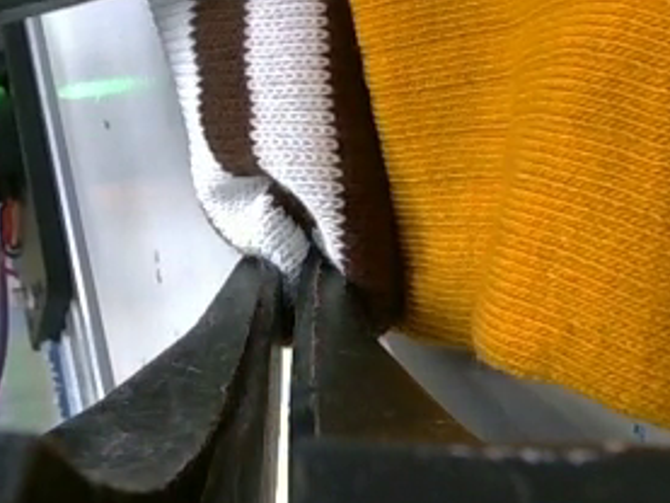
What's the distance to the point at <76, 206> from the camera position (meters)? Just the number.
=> 0.37
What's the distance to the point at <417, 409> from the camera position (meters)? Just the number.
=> 0.09
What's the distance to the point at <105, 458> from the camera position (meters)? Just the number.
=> 0.07
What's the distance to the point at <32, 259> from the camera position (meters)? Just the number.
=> 0.40
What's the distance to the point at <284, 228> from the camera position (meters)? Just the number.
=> 0.13
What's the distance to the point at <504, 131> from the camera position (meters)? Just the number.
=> 0.11
